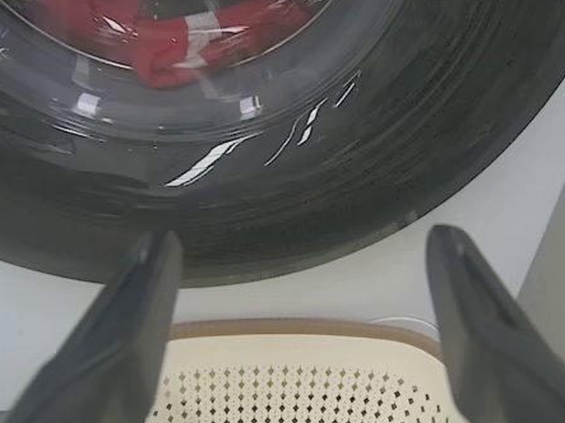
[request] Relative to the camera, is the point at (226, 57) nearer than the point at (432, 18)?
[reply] Nope
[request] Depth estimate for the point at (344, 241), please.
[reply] About 0.394 m
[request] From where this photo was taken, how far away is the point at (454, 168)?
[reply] About 0.363 m
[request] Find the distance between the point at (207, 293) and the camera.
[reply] About 0.488 m
